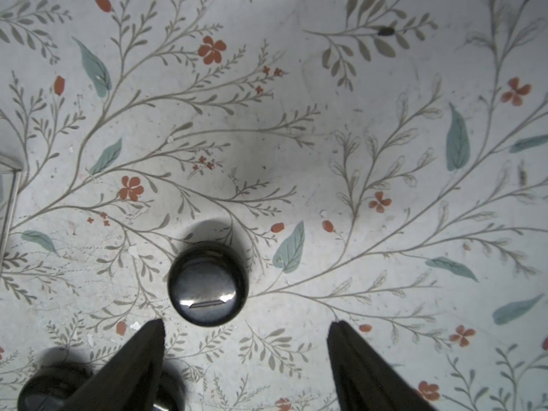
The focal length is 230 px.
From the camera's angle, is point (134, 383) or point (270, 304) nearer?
point (134, 383)

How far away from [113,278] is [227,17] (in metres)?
0.167

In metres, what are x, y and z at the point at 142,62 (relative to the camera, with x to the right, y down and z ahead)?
(-0.076, -0.077, 0.124)

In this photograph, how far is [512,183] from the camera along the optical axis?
5.97 inches

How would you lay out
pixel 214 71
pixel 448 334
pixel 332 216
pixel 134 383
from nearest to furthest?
pixel 134 383 < pixel 214 71 < pixel 332 216 < pixel 448 334

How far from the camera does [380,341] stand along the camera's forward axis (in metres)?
0.167

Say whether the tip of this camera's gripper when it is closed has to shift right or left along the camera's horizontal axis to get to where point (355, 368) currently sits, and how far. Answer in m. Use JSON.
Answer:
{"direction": "right", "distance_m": 0.036}

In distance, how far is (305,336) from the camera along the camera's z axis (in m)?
0.163

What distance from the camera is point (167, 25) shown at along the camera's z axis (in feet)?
0.398

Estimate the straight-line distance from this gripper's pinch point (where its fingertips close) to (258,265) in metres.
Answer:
0.057

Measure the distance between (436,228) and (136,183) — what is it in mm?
188

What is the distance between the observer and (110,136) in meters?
0.130

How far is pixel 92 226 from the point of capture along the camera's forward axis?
0.139 metres

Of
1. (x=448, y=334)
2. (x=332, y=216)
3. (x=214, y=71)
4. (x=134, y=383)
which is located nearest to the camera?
(x=134, y=383)

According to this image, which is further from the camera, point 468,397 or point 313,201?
point 468,397

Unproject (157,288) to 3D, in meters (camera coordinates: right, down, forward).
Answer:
(-0.080, 0.053, 0.150)

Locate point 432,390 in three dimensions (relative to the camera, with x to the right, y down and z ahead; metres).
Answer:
(0.108, 0.120, 0.176)

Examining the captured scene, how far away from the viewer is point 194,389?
6.56 inches

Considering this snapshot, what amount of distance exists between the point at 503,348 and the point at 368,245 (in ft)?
0.372

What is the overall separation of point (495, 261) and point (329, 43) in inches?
6.30

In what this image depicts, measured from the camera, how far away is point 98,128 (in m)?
0.128

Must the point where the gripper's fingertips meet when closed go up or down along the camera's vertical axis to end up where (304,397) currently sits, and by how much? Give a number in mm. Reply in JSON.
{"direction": "down", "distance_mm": 80}

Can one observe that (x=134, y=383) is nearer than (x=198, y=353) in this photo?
Yes

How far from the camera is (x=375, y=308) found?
16.2cm

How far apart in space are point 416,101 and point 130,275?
0.667ft

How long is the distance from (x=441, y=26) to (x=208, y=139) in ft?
0.455

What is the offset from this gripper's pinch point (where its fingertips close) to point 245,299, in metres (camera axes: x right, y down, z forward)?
(-0.007, 0.003, 0.041)
